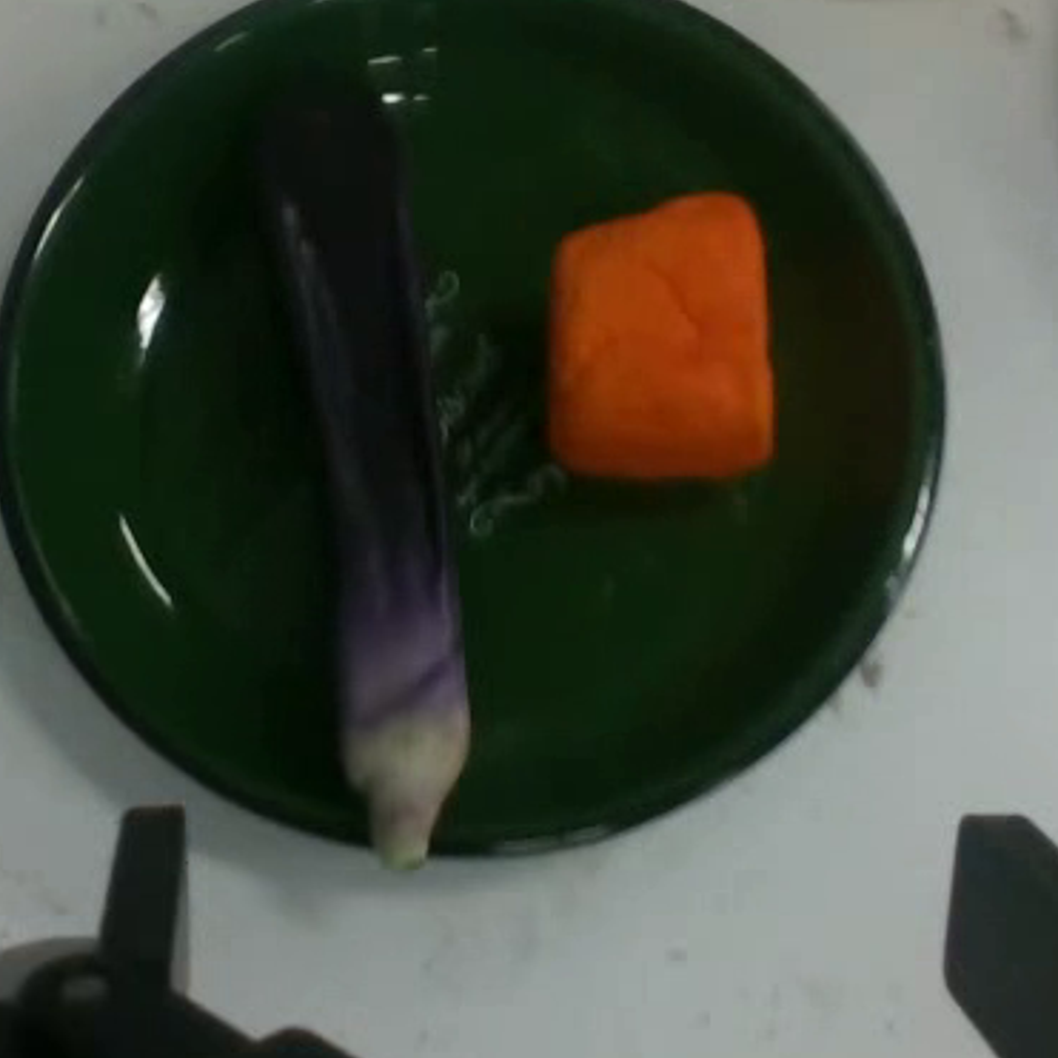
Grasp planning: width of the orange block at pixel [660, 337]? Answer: 47 mm
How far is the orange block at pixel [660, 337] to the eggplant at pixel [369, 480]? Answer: 71 mm
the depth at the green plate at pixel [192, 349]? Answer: 435 mm
